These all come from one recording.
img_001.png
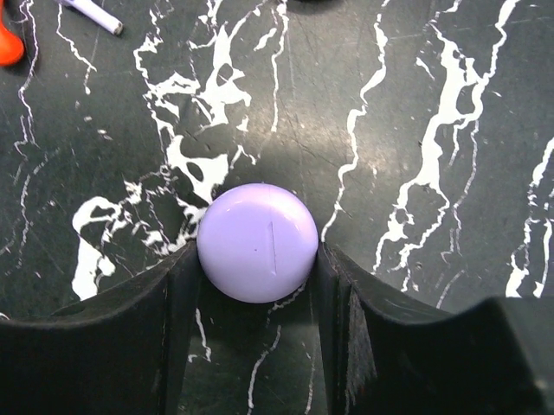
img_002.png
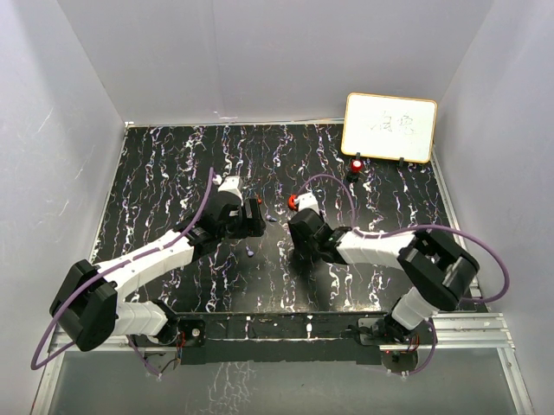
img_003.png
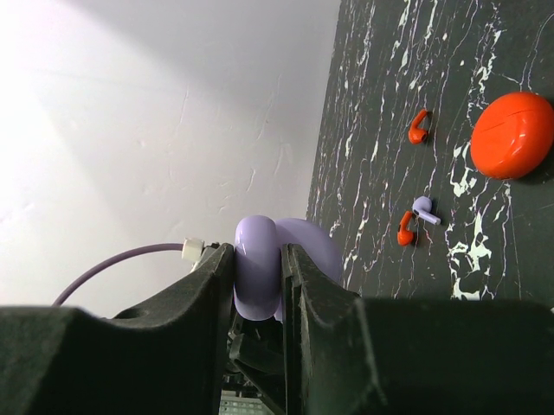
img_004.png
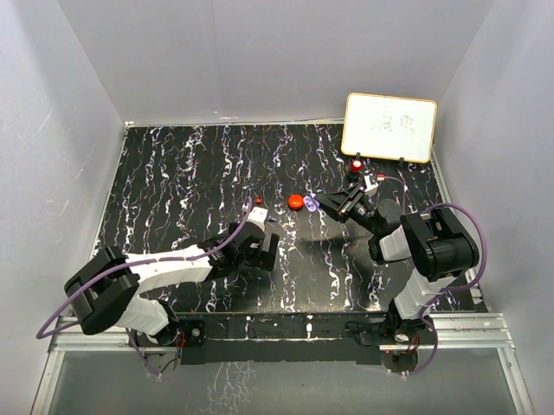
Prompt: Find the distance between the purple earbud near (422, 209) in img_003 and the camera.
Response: About 281 mm from the camera.

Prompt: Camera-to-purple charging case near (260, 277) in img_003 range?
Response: Maybe 135 mm.

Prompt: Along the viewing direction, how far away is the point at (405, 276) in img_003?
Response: Approximately 311 mm.

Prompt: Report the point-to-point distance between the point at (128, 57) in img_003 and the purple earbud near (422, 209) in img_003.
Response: 753 mm

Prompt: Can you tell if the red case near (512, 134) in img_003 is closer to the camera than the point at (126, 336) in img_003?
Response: No

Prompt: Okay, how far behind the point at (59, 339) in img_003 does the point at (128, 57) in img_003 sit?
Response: About 735 mm.

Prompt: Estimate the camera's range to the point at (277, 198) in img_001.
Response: It's 130 mm away.

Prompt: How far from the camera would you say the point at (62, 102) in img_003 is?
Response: Roughly 767 mm.

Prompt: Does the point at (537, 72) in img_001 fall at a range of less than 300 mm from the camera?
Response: Yes

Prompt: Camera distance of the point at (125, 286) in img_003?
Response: Estimated at 850 mm.

